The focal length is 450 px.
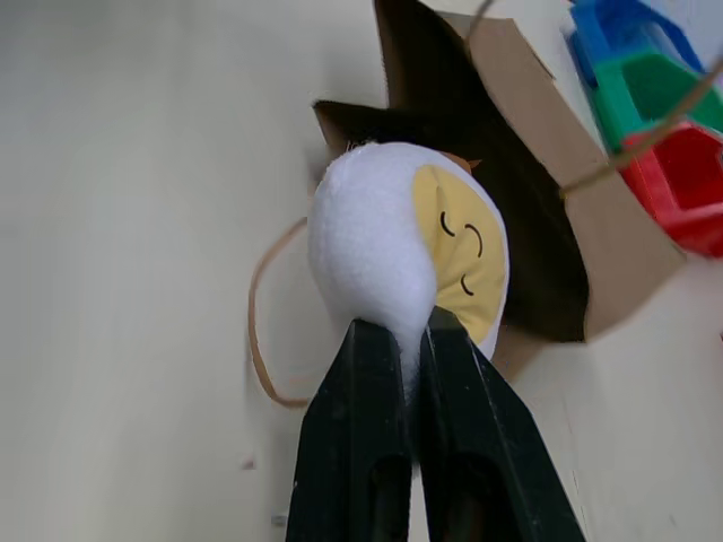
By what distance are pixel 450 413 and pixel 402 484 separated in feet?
0.039

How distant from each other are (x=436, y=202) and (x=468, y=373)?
0.047m

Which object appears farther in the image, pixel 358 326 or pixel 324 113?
pixel 324 113

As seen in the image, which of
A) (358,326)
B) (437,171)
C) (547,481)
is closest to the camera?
(547,481)

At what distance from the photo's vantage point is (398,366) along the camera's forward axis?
0.230 ft

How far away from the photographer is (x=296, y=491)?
0.057 meters

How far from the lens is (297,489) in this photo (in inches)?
2.25

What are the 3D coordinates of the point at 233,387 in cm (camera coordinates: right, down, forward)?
(-5.9, 5.7, 21.6)

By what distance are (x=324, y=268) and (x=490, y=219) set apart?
0.056 meters

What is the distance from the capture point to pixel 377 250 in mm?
81

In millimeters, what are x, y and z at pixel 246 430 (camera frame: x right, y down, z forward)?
(-51, 77, 211)

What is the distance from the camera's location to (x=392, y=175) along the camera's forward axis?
98 mm

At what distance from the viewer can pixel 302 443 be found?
0.062m

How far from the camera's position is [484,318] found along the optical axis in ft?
0.370

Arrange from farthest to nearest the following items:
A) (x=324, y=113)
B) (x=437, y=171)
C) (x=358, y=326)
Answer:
(x=324, y=113) > (x=437, y=171) > (x=358, y=326)

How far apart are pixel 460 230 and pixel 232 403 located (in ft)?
0.507

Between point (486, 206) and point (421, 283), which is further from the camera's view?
point (486, 206)

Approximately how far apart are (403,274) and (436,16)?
0.513 feet

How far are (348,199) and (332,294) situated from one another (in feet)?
0.065

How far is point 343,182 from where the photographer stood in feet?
0.310

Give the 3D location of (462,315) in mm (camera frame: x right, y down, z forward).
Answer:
(26, 11, 105)

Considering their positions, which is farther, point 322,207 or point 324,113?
point 324,113

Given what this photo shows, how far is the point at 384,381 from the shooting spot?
2.61 inches
